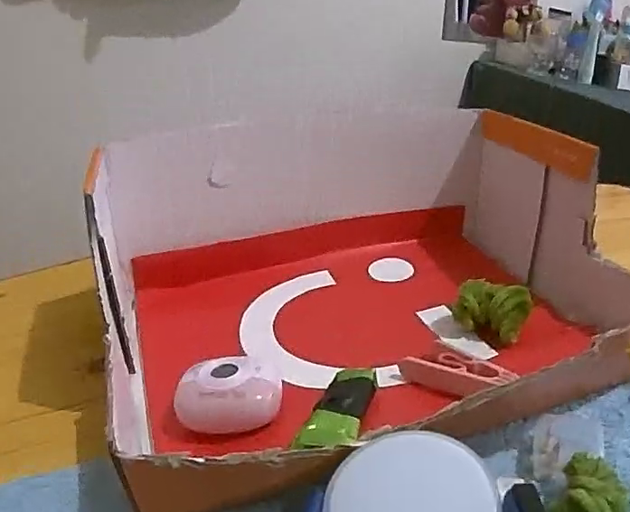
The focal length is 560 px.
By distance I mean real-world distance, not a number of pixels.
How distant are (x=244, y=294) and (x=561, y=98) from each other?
978 mm

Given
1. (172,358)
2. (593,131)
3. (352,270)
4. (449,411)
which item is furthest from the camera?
(593,131)

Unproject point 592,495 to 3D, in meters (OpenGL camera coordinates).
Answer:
(0.106, -0.091, -0.179)

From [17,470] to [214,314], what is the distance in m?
0.16

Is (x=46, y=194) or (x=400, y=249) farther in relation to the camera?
(x=46, y=194)

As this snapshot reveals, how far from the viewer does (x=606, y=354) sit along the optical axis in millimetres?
232

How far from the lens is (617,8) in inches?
56.14

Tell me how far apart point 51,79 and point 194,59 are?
1.095 ft

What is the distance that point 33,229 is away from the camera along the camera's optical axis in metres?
1.25

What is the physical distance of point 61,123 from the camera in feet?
3.84

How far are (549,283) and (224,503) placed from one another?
0.26 meters

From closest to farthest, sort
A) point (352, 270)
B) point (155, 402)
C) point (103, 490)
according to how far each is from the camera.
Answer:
1. point (103, 490)
2. point (155, 402)
3. point (352, 270)

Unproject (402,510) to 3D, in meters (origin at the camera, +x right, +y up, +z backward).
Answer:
(0.017, -0.051, -0.103)

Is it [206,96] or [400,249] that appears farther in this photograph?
[206,96]

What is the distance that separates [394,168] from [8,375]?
11.85 inches

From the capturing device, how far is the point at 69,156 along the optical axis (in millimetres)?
1207

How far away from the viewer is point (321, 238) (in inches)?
15.88

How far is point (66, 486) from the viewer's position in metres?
0.23

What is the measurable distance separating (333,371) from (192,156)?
16.9 cm

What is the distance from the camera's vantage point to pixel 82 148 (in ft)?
3.98

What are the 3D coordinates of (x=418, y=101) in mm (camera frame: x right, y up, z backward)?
(259, 418, -1427)

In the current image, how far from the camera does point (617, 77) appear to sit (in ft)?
4.04
